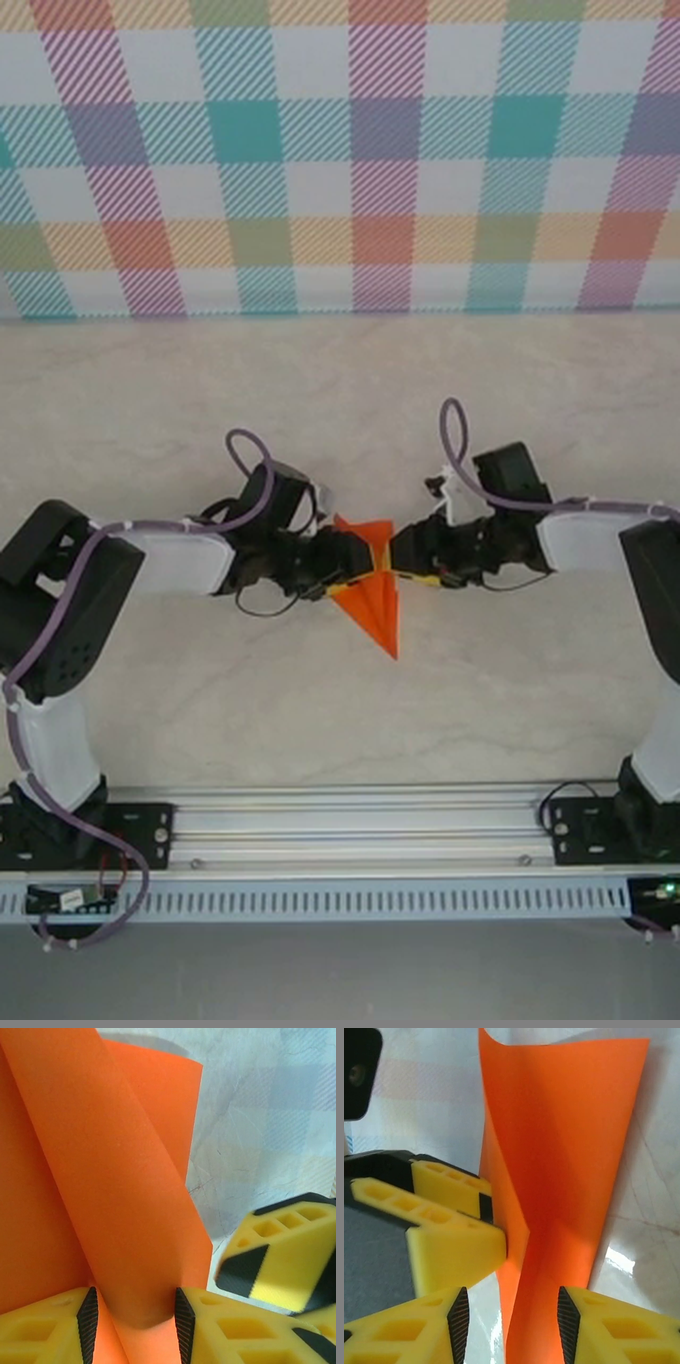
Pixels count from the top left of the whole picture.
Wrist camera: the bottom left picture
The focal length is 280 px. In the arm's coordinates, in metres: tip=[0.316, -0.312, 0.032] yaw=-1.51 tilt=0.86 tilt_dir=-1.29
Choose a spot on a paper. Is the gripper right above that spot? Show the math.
Paper: at (124, 1238)
Where the gripper would land: (135, 1301)
Gap right in the picture ~ -0.006 m
Gap up in the picture ~ 0.025 m
Picture right, in the arm's axes = (cos(yaw), sin(yaw)) = (cos(-1.51), sin(-1.51)) = (0.061, -0.998)
Picture up, in the arm's axes = (-sin(yaw), cos(yaw)) = (0.998, 0.061)
Move = gap right * picture right + gap up * picture up = -0.006 * (0.061, -0.998) + 0.025 * (0.998, 0.061) = (0.025, 0.008) m
New position = tip + move = (0.316, -0.312) + (0.025, 0.008) = (0.341, -0.304) m
Distance to move = sqrt(0.025**2 + 0.008**2) = 0.026 m
Lined up (within 0.02 m)? 0.026 >= 0.02, so no
